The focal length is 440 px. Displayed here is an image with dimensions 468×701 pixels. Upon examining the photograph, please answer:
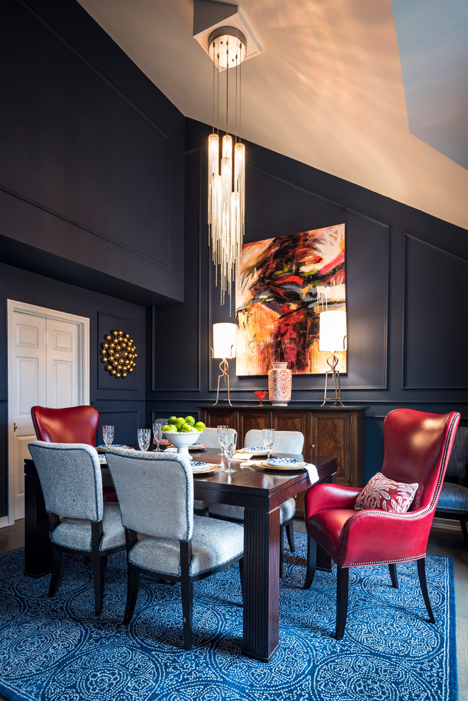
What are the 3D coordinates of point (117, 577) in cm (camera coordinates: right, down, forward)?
(-73, 142, 272)

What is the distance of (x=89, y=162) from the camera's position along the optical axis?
4254 mm

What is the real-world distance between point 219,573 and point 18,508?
2316mm

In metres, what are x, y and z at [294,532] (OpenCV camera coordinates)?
(0.51, 1.53, 3.65)

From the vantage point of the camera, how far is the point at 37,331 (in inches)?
173

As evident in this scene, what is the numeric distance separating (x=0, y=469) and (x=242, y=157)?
3.38 metres

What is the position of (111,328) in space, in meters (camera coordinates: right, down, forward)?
(-1.49, -0.27, 5.31)

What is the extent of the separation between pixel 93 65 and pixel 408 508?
15.8 ft

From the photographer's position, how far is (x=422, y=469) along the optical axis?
7.68 ft

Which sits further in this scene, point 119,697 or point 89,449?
point 89,449

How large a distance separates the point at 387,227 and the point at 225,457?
2.89 m

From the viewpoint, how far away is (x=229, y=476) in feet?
7.10

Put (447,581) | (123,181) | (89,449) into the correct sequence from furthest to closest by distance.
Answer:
1. (123,181)
2. (447,581)
3. (89,449)

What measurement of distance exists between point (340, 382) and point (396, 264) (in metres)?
1.29

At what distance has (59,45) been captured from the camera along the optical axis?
3963 millimetres

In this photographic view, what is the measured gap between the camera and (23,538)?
3.59 m

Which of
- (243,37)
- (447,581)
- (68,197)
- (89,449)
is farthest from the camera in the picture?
(68,197)

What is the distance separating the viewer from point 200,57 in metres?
4.20

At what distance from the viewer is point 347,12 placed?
248 centimetres

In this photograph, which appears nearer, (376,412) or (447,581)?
(447,581)

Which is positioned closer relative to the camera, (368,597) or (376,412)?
(368,597)

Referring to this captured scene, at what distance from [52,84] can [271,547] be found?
4188mm

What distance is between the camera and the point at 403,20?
6.60ft
